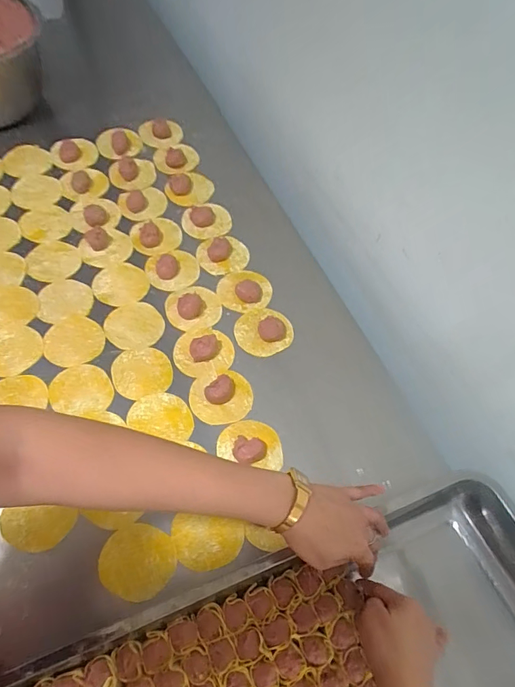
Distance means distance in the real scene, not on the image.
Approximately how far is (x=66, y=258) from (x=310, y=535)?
0.559 meters

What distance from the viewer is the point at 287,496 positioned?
0.328 m

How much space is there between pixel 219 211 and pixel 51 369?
0.381 meters

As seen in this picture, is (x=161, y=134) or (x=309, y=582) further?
(x=161, y=134)

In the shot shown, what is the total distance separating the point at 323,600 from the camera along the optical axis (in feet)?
1.253

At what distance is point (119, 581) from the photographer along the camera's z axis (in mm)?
389

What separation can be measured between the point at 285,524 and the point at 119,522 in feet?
0.708

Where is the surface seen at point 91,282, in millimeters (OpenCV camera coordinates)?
(-253, -80, 626)

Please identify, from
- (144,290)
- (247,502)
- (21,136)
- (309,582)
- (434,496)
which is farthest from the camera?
(21,136)

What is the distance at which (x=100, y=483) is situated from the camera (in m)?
0.266

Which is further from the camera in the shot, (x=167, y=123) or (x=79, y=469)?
(x=167, y=123)

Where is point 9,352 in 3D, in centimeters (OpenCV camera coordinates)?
(-34.6, 2.0, 54.6)

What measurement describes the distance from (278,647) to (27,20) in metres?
1.194

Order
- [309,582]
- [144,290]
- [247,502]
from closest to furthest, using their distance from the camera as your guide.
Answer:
1. [247,502]
2. [309,582]
3. [144,290]

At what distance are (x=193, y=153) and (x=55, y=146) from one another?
0.811ft

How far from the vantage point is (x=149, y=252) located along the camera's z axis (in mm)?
683

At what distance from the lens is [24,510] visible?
42.7cm

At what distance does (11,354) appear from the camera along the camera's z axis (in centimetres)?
54.6

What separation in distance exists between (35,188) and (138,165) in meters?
0.182

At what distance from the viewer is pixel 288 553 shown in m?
0.388

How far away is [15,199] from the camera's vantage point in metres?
0.728

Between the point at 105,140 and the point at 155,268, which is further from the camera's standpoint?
the point at 105,140

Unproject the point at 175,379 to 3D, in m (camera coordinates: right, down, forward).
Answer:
(-0.119, 0.060, 0.573)
